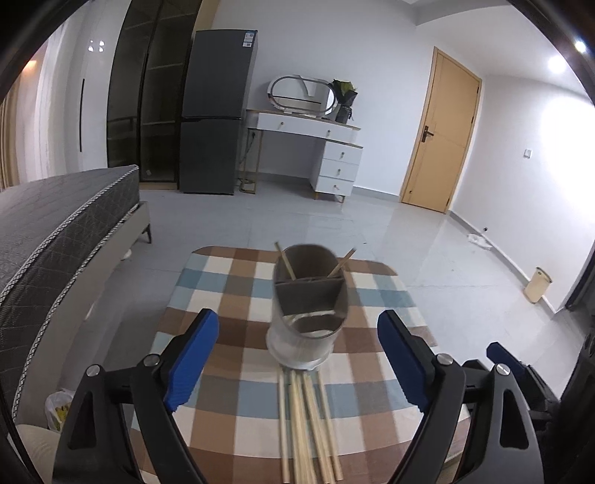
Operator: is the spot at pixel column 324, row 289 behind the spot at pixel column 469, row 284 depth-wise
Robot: No
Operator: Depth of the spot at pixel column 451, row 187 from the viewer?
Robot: About 2.58 m
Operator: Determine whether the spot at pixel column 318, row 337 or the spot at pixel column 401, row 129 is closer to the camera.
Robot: The spot at pixel column 318, row 337
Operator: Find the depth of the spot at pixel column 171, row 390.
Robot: About 0.06 m
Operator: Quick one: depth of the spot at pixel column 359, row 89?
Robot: About 1.83 m
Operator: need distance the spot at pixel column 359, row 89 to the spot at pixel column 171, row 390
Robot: About 2.56 m
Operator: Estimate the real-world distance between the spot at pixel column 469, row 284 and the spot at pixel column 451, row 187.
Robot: About 1.92 m
